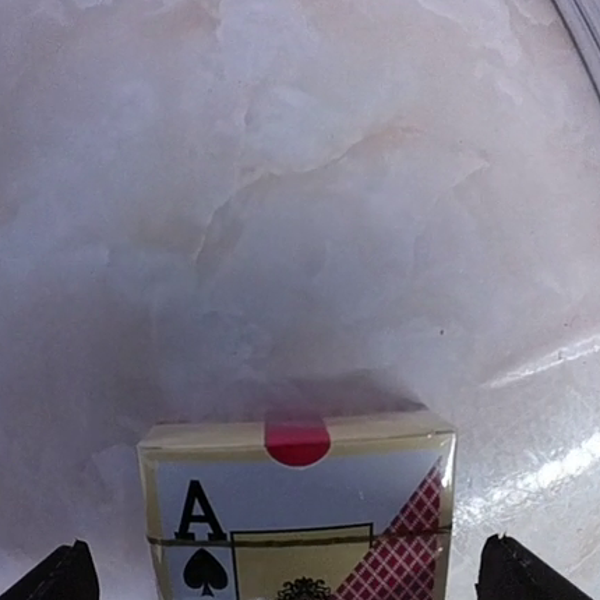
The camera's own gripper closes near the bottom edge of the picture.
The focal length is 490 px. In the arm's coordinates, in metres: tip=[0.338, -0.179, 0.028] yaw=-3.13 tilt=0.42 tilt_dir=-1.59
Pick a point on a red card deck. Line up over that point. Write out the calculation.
Red card deck: pixel (299, 546)
Where the gripper would land: (285, 574)
Offset right in the picture ≈ 0.003 m
Offset up in the picture ≈ 0.007 m
Picture right, in the arm's axes = (cos(yaw), sin(yaw)) = (cos(-3.13), sin(-3.13)) = (-1.000, -0.012)
Picture up, in the arm's axes = (-sin(yaw), cos(yaw)) = (0.012, -1.000)
Move = offset right × picture right + offset up × picture up = 0.003 × (-1.000, -0.012) + 0.007 × (0.012, -1.000) = (-0.003, -0.007) m
Target = tip + move = (0.338, -0.179) + (-0.003, -0.007) = (0.335, -0.186) m
Distance to move = √((-0.003)² + (-0.007)²) = 0.008 m
Lined up to begin with (within 0.02 m)? 0.008 < 0.02, so yes
